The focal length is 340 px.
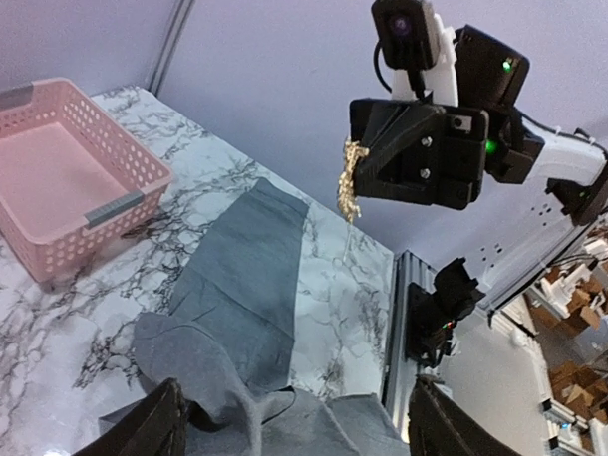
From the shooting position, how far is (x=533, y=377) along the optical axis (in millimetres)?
685

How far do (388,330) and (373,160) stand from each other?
425 millimetres

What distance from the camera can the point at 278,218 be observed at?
0.585 metres

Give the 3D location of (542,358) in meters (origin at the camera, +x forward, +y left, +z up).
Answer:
(0.782, -0.704, -0.386)

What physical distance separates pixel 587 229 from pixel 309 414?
2.449 ft

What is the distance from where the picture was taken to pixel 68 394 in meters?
0.234

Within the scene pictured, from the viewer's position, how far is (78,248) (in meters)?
0.314

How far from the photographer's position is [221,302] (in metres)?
0.404

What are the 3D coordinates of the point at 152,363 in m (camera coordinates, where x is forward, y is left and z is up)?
(0.236, 0.119, -0.108)

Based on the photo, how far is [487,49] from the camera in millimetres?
222

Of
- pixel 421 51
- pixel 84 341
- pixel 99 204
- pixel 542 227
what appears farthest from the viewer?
pixel 542 227

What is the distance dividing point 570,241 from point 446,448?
802 mm

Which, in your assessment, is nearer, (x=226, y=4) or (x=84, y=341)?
(x=84, y=341)

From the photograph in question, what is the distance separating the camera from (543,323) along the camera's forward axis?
286.3cm

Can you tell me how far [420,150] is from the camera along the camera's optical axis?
20.3cm

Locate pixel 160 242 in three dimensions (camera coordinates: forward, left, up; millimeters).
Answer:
(422, 188, -19)

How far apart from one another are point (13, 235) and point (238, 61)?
569 mm

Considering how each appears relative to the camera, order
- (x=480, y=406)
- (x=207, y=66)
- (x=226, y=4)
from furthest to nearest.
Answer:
(x=207, y=66), (x=226, y=4), (x=480, y=406)

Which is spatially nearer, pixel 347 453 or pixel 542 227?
pixel 347 453

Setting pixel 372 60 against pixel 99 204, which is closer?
pixel 99 204

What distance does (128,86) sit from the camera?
653mm

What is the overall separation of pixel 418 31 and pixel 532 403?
0.832m
